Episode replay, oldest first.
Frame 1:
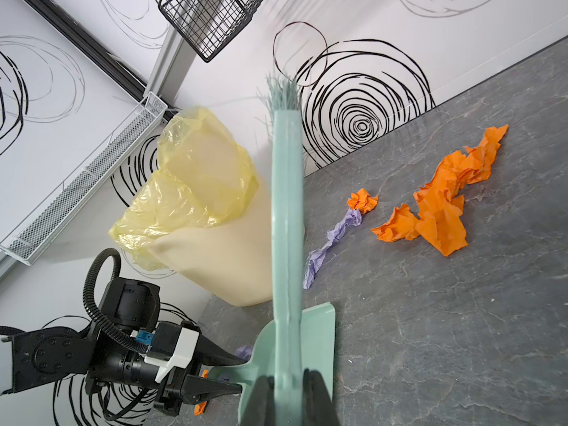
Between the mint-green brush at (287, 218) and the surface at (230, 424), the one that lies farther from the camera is the surface at (230, 424).
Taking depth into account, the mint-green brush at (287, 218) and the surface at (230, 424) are 41.1 cm apart.
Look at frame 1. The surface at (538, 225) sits 25.1 cm from the camera.
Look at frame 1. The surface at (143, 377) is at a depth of 35.7 cm.
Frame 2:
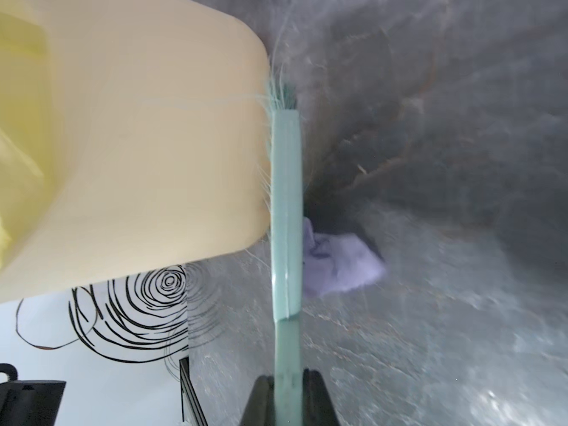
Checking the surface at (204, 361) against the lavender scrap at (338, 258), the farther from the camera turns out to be the surface at (204, 361).
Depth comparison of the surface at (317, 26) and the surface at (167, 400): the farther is the surface at (167, 400).
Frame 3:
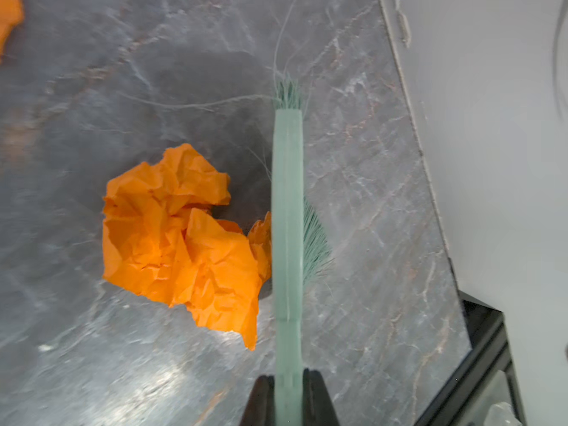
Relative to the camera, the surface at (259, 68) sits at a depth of 18.4 cm.
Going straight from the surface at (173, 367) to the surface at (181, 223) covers 8.3 cm.
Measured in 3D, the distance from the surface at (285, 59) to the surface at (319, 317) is 17.3 cm.
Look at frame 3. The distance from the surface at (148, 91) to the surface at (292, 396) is 15.3 cm.
